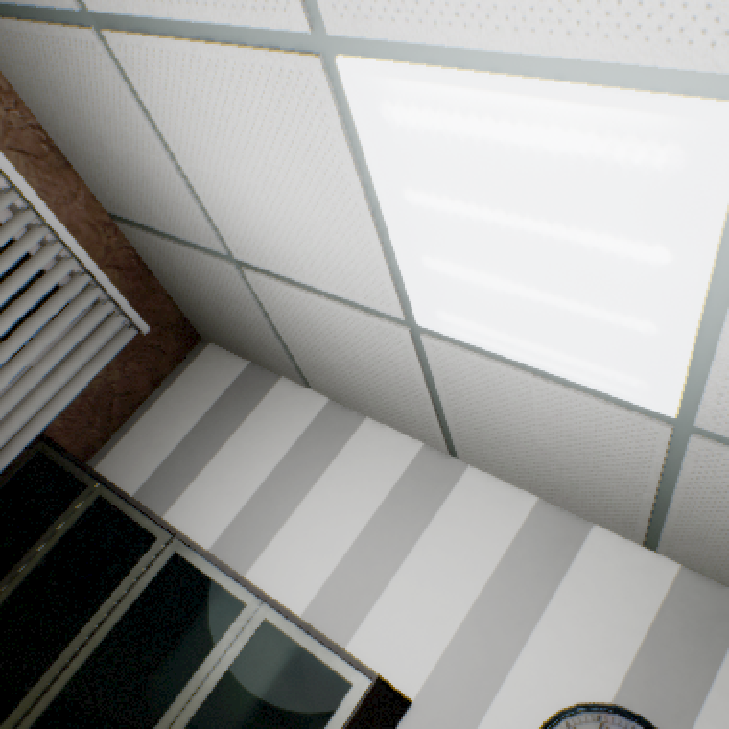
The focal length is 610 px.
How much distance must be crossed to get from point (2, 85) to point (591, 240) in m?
2.70

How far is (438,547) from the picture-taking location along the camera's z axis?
9.16ft

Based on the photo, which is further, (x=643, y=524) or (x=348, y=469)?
(x=348, y=469)

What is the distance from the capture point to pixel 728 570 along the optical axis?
2212mm

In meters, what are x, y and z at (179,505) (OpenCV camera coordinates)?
(-1.02, 0.80, 3.38)

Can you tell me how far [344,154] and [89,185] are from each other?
1.95 m

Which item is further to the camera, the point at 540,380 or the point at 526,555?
the point at 526,555

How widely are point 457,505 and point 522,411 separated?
2.66 ft

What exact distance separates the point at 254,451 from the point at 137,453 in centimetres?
78

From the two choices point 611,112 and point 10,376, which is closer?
point 611,112

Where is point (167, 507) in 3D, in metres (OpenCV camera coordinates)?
(-1.09, 0.82, 3.39)

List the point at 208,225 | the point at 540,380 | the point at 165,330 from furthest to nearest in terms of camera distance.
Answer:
the point at 165,330, the point at 208,225, the point at 540,380

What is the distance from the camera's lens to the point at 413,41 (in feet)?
4.69

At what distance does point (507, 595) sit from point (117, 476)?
2.37 meters

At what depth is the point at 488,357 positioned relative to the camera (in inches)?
86.1

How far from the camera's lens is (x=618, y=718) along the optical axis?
6.86ft

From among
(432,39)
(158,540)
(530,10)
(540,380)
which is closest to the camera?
(530,10)

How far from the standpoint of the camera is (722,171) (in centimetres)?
119

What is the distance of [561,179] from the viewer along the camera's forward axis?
1.43 metres

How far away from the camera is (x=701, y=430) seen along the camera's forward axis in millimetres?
1758

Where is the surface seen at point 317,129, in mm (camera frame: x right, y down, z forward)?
(-126, -640, 1848)

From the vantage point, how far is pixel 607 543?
8.46 ft

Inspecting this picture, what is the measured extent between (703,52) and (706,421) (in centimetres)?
100
